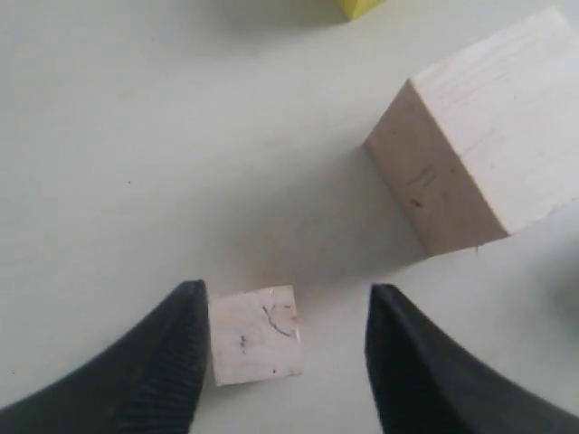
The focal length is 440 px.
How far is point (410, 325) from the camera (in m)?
0.093
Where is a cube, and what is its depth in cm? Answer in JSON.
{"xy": [473, 146], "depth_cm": 18.8}
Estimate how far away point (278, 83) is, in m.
0.274
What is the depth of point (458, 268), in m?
0.258
